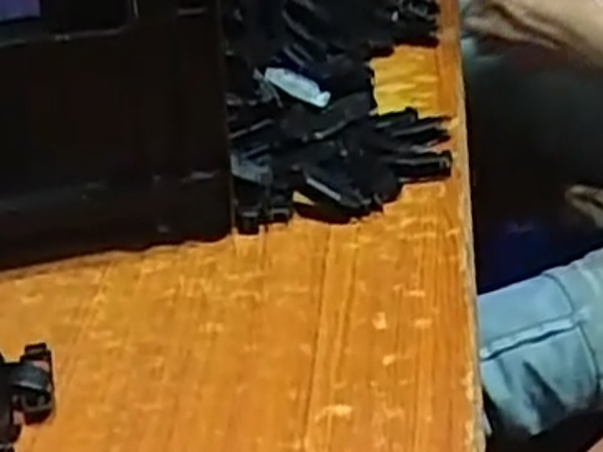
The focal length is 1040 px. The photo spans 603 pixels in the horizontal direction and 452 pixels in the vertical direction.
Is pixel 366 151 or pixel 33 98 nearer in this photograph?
pixel 33 98

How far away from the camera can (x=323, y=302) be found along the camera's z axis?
600 mm

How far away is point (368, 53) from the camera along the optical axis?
0.815 m

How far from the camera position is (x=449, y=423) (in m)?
0.519

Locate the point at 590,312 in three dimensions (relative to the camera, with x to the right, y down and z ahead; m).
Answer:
(0.219, 0.066, 0.798)

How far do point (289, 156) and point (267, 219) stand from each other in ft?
0.196

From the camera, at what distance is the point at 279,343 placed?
1.878 ft

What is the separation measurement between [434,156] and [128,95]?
8.60 inches

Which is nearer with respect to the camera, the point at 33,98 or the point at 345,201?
the point at 33,98

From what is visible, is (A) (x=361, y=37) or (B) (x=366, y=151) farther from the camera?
(A) (x=361, y=37)

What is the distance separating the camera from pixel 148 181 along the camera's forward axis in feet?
2.026

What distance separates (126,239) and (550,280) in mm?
359

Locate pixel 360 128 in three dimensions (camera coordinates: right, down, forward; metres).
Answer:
(0.039, -0.066, 0.707)

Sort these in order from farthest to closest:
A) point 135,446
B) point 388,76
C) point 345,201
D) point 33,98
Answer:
1. point 388,76
2. point 345,201
3. point 33,98
4. point 135,446

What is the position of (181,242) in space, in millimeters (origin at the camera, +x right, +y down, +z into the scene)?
(-75, 10, 645)

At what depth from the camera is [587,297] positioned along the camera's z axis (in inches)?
31.56

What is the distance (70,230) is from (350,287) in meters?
0.171

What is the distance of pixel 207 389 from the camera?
0.548 m

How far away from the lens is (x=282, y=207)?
0.656 meters

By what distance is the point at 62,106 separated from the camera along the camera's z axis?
0.586 m

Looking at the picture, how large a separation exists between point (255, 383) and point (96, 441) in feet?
0.290

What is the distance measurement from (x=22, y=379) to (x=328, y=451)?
0.163m

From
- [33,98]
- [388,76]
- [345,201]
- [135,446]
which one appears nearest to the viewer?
[135,446]
